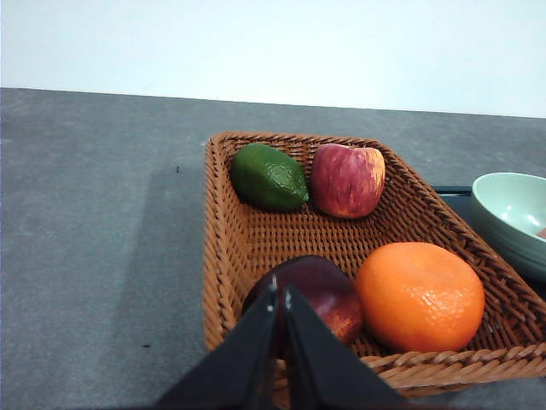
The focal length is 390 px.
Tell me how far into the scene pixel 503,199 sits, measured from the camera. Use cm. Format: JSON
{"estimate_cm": 39.4}
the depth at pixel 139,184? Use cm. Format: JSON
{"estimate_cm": 41.7}
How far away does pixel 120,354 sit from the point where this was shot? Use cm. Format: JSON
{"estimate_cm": 23.9}
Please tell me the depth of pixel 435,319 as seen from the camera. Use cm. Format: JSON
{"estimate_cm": 21.2}
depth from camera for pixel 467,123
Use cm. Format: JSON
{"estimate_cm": 75.2}
